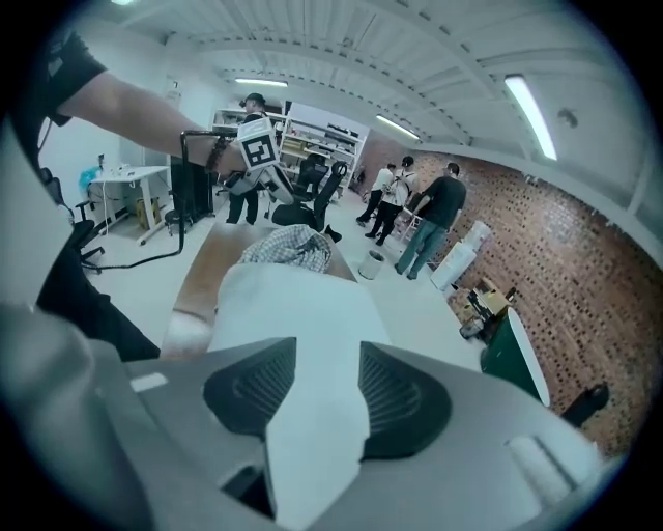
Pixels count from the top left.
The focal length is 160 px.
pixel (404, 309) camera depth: 1.8 m
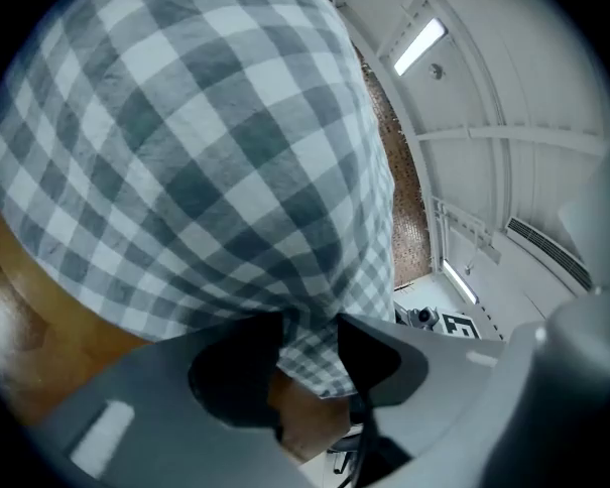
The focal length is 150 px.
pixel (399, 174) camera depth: 2.8 m
